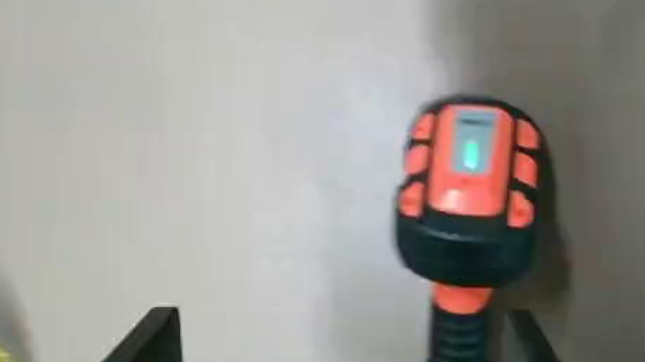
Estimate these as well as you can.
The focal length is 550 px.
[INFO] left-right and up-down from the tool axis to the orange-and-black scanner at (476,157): right by 5.4 cm and up by 3.0 cm
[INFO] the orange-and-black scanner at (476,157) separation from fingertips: 12.2 cm
